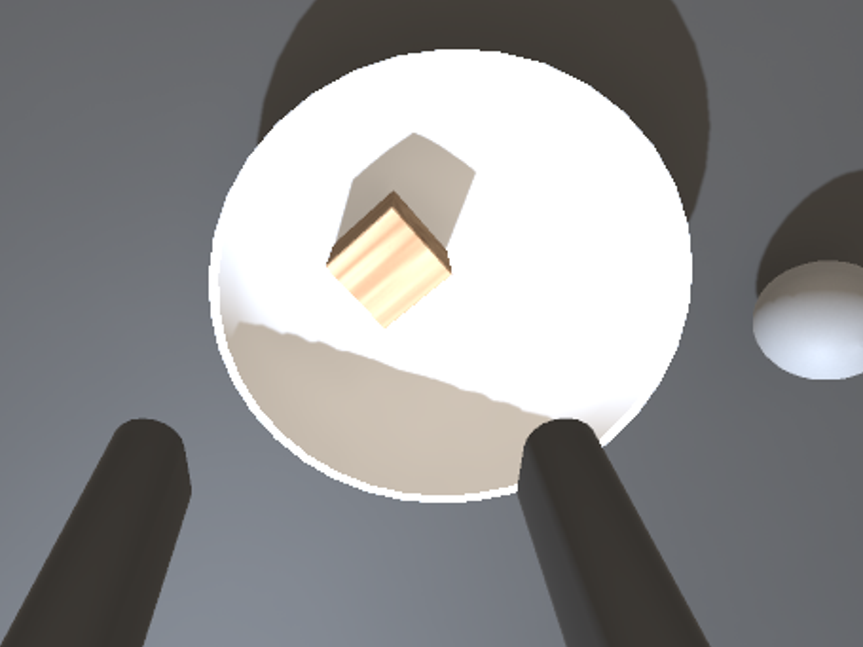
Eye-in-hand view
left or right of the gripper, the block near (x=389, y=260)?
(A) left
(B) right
B

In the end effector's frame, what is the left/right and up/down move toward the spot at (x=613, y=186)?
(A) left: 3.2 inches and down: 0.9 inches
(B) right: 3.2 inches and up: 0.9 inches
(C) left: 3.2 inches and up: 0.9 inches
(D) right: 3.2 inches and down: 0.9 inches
B

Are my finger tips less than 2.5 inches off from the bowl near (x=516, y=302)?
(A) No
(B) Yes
A

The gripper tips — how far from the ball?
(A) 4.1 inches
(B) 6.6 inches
B

